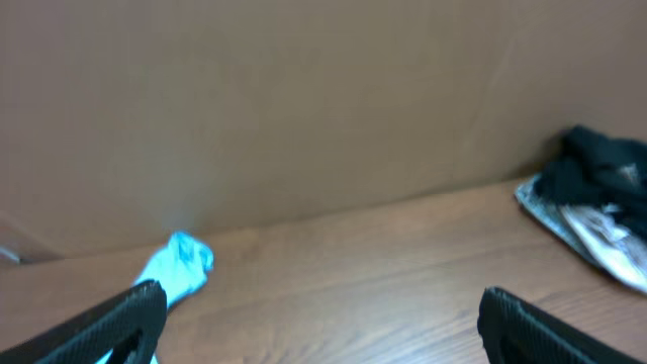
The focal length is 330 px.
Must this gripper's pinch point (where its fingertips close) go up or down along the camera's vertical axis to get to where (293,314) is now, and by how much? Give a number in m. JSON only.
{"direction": "down", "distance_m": 0.188}

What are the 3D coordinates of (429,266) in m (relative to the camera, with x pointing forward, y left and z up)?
(0.600, -0.191, -0.153)

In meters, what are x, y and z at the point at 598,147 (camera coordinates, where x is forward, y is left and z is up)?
(0.572, -0.483, 0.063)

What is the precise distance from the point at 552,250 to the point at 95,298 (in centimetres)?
84.2

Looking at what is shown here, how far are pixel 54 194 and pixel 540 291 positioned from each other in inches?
32.18

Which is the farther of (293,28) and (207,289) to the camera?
(207,289)

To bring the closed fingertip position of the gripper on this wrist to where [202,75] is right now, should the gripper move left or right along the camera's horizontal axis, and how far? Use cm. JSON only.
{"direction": "left", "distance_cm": 15.3}

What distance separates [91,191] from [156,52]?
0.935 feet

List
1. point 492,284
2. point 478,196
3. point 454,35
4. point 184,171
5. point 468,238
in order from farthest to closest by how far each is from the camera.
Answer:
point 478,196, point 468,238, point 492,284, point 184,171, point 454,35

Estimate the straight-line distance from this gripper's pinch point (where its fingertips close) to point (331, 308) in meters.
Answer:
0.493

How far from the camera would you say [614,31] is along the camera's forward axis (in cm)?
50.6

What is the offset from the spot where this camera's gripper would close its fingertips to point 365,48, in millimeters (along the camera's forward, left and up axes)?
(333, -54, 210)

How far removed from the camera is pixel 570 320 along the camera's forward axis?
521mm

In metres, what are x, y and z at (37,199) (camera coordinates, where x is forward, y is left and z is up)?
(0.517, 0.457, -0.027)

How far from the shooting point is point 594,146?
22.66 inches

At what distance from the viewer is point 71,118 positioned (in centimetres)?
42.3

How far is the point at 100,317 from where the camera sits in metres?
0.069

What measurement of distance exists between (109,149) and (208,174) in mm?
143

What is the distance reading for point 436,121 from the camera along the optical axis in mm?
562

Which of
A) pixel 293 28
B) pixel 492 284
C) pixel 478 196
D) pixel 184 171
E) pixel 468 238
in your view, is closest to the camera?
pixel 293 28

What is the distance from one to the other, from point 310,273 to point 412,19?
0.439 meters

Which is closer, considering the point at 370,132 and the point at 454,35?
the point at 454,35

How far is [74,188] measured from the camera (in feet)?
1.684

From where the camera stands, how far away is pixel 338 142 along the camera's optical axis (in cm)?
54.6

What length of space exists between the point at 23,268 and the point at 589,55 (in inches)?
42.96

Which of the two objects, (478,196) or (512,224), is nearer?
(512,224)

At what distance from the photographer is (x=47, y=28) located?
0.343 metres
